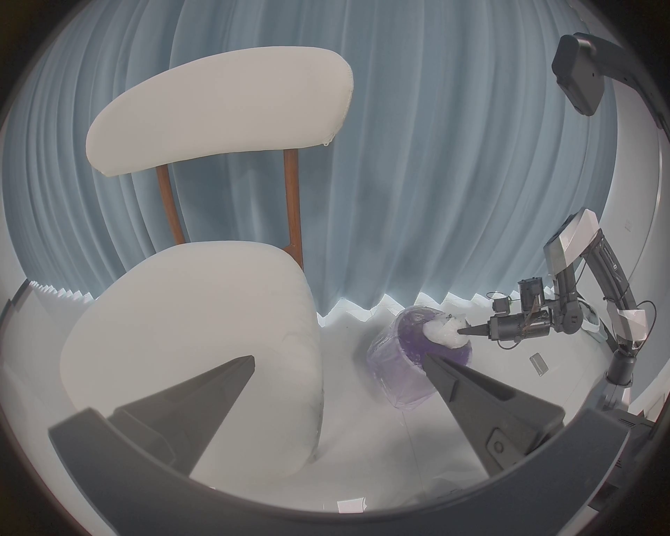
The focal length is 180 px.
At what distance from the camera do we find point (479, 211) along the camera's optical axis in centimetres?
56.6

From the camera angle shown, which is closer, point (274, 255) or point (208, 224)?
point (274, 255)

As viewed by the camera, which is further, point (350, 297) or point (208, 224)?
point (350, 297)

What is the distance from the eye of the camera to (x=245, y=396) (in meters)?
0.124

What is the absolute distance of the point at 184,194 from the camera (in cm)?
36.6

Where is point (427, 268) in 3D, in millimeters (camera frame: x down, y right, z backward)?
(-2, 380, -687)

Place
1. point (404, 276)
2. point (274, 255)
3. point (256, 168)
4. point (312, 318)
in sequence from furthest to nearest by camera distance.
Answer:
point (404, 276) → point (256, 168) → point (274, 255) → point (312, 318)

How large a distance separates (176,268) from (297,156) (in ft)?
0.990

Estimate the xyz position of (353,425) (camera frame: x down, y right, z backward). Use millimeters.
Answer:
(485, 59, -450)

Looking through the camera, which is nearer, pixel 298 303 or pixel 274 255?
pixel 298 303

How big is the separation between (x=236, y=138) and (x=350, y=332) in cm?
74.5

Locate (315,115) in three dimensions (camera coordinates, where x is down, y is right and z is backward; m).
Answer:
(-0.199, -0.025, -0.190)

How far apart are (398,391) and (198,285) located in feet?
1.741

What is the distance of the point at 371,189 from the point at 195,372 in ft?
1.901

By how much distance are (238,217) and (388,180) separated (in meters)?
0.460

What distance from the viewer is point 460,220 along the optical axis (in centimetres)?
63.5

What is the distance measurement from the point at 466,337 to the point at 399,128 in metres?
0.580

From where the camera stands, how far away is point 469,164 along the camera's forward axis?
0.418 meters

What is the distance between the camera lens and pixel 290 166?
322 mm

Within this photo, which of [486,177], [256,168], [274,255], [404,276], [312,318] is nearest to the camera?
[312,318]

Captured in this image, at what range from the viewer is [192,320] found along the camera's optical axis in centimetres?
17.9

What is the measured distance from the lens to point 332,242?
0.581m

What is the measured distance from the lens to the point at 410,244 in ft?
2.269
